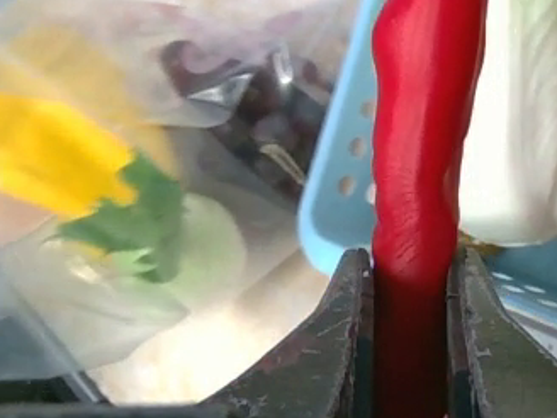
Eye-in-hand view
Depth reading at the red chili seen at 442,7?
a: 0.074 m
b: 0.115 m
b
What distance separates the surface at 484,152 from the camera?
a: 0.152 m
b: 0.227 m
b
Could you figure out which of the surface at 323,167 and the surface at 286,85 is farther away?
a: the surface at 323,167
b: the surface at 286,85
b
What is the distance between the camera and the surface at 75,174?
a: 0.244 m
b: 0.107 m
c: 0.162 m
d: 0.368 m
a
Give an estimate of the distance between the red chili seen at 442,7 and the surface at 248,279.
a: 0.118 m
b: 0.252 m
b
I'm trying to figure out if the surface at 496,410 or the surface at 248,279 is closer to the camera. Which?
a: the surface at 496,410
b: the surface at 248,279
a
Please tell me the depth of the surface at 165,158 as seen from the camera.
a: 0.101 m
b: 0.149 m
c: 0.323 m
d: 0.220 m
c
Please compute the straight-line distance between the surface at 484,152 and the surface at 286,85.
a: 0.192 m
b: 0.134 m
b
